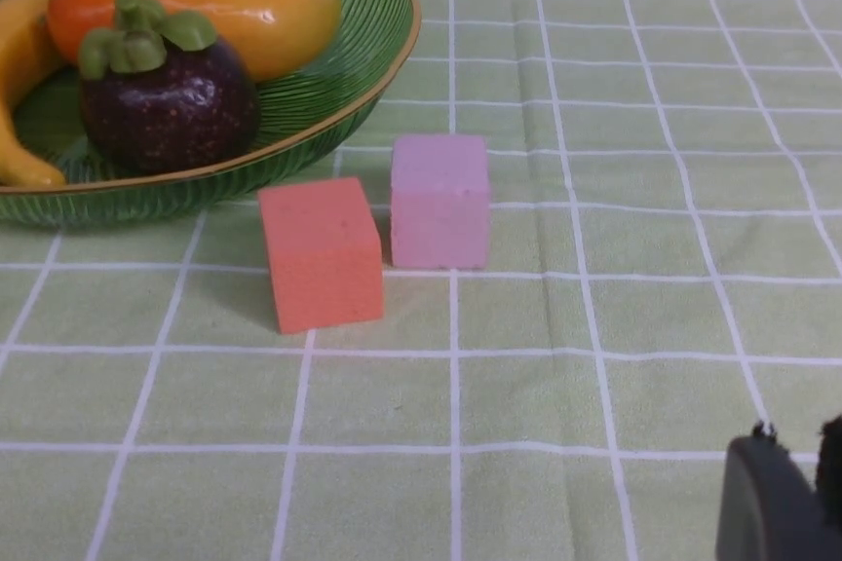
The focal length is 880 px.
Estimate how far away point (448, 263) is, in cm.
31.7
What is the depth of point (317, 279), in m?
0.28
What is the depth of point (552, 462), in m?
0.26
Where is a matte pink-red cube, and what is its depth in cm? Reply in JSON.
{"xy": [440, 182], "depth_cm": 29.8}
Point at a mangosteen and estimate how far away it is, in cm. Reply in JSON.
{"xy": [168, 90], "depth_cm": 31.1}
